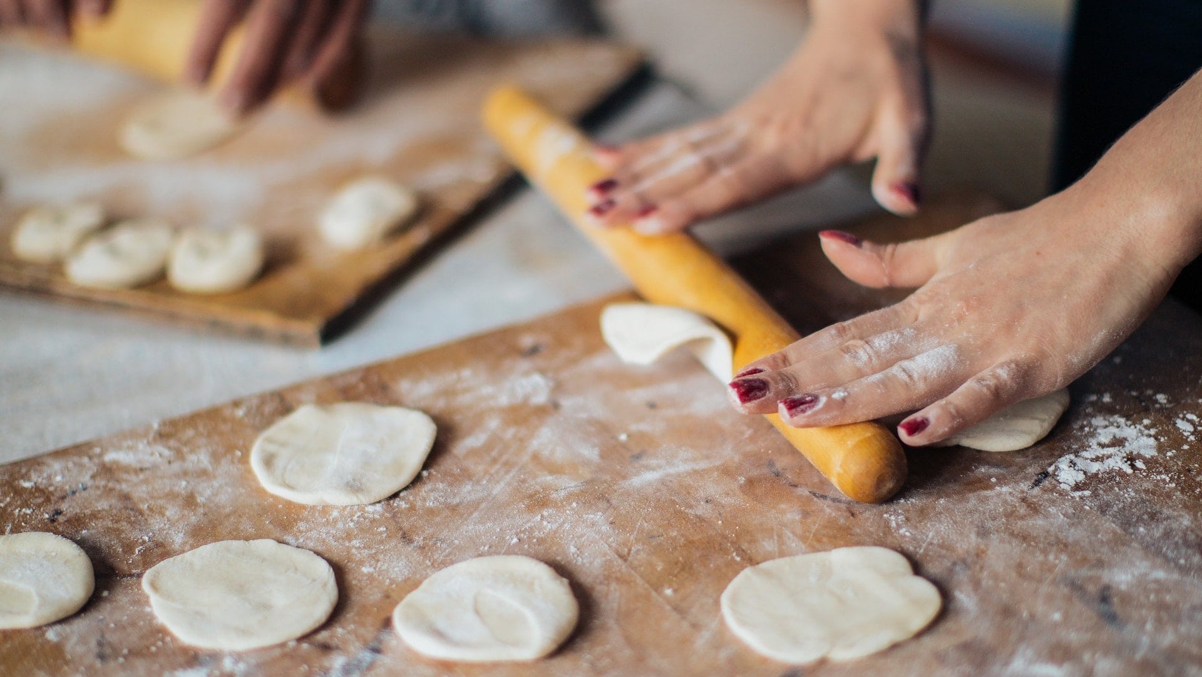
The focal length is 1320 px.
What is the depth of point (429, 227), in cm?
71.6
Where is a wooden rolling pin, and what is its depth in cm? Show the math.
Location: (689, 288)
Opposite edges: (491, 94), (894, 490)
Apparent span = sqrt((894 - 491)^2 + (490 - 94)^2) = 565 px
Physical span ≈ 25.7 cm
Depth = focal length * physical span / apparent span = 1320 * 25.7 / 565 = 60.0 cm
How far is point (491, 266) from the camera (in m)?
0.708
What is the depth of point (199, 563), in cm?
48.6
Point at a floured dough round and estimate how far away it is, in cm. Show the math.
Location: (829, 604)
Opposite edges: (724, 614), (938, 597)
Apparent span = sqrt((938 - 724)^2 + (614 - 597)^2) = 215 px
Physical span ≈ 7.4 cm
Depth = focal length * physical span / apparent span = 1320 * 7.4 / 215 = 45.4 cm
